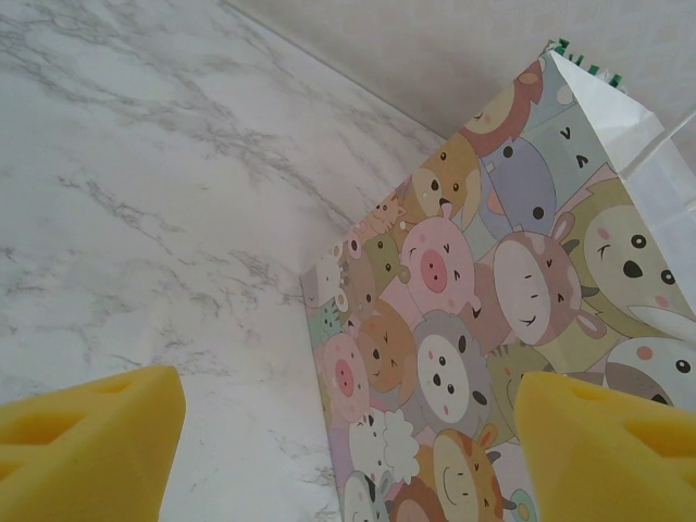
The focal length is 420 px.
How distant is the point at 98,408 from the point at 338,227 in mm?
385

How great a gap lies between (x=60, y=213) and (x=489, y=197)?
0.987 feet

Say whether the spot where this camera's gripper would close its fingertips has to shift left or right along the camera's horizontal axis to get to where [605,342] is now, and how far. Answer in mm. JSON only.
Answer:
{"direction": "right", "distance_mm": 107}

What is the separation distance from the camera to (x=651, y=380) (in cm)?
16.0

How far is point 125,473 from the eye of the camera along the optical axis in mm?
73

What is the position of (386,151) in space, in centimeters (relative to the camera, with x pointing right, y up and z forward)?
(5.4, 14.2, 55.5)

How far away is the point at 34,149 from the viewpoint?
1.055ft

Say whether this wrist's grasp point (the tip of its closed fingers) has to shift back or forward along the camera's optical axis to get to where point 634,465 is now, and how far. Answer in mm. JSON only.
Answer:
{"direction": "back", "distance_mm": 37}

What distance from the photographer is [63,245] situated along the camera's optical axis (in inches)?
11.91

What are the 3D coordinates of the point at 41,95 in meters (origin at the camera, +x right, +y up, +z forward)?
(-0.249, 0.135, 0.344)

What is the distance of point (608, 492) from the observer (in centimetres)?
6.4

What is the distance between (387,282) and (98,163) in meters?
0.254

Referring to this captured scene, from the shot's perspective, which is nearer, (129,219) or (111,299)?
(111,299)

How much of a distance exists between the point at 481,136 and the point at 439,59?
404 millimetres

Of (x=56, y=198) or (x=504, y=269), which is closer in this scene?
(x=504, y=269)

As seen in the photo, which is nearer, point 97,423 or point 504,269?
point 97,423

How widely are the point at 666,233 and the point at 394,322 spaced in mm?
174

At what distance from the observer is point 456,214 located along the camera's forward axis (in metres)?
0.244

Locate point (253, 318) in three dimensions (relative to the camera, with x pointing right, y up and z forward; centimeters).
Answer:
(-7.7, -4.8, 35.5)

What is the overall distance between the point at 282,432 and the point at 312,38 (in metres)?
0.495

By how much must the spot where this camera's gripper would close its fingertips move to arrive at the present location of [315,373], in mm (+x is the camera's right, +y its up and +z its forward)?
(-27, -67, 267)

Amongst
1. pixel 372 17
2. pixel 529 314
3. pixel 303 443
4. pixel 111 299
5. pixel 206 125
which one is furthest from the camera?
pixel 372 17

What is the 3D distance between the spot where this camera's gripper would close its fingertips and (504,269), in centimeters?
14.8

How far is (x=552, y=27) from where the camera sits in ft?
1.702

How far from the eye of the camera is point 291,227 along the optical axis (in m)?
0.418

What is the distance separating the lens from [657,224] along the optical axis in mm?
255

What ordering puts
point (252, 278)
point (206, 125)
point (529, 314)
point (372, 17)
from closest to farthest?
point (529, 314) < point (252, 278) < point (206, 125) < point (372, 17)
